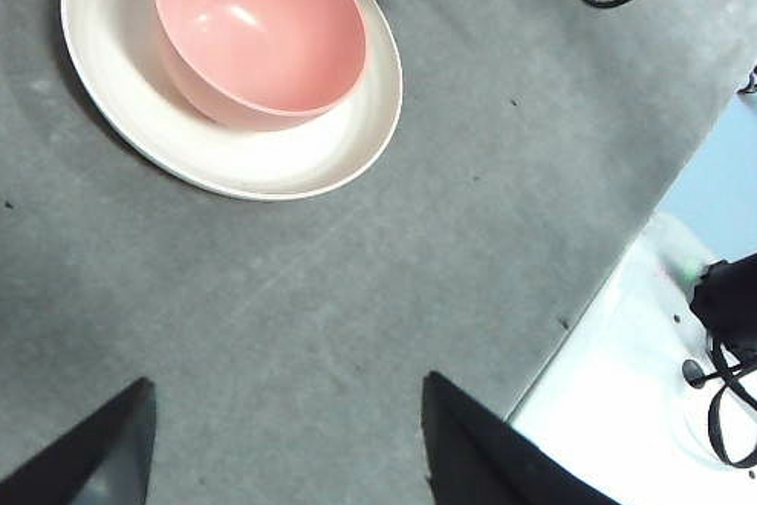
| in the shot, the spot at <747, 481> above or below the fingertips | Below. |
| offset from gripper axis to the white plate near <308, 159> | 1 cm to the right and 3 cm down. |
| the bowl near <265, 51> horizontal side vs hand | Left. |
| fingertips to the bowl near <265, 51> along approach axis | 33 cm. |
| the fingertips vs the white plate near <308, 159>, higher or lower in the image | Lower. |
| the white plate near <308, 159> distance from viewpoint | 40 cm. |
